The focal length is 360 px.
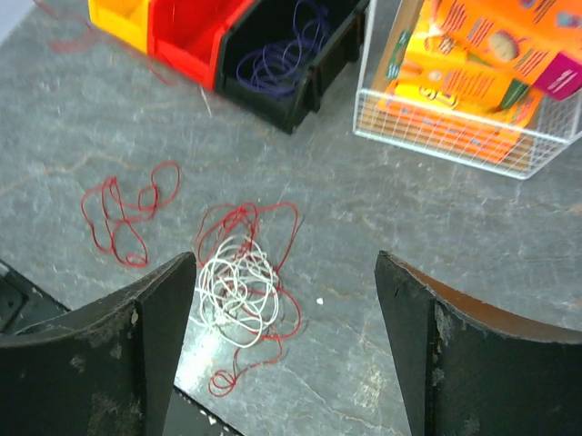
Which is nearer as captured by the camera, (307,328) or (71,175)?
(307,328)

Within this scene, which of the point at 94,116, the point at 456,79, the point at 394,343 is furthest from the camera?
the point at 94,116

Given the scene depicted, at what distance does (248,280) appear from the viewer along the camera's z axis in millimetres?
392

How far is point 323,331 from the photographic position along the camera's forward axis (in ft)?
1.200

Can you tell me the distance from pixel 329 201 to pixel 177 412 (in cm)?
27.4

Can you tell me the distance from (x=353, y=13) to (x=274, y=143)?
0.170 metres

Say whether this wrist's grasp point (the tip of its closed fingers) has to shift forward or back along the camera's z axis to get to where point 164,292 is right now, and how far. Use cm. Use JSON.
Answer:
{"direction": "back", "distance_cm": 3.7}

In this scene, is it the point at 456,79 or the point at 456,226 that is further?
the point at 456,226

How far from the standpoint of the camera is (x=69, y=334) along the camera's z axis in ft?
0.229

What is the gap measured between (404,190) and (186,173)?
26.3 centimetres

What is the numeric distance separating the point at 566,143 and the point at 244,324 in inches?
13.82

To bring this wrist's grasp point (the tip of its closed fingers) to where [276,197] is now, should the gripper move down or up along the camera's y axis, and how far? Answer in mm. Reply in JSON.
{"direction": "up", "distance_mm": 43}

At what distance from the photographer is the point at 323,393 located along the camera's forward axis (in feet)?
1.139

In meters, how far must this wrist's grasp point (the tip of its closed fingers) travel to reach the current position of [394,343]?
0.053

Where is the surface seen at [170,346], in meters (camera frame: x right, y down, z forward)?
(-0.040, 0.043, 0.118)

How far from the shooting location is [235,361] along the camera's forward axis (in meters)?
0.367

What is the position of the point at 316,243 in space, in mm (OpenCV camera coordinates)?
(30, 28, 395)

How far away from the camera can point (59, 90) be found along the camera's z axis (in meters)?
0.516

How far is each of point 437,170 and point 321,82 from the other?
0.543 feet

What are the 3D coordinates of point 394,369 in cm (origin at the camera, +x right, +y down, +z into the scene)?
(10.3, 14.8, 34.6)

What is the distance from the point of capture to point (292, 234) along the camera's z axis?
40.1 centimetres

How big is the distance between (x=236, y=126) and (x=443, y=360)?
1.357 ft

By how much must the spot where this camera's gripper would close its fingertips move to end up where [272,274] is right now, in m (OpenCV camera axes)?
(-0.016, 0.042, 0.230)

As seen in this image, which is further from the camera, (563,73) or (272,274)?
(272,274)

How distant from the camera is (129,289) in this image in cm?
10.4

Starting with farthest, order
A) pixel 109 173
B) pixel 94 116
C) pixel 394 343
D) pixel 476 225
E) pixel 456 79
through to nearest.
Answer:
pixel 94 116 → pixel 109 173 → pixel 476 225 → pixel 456 79 → pixel 394 343

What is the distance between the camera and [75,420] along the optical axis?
6.8cm
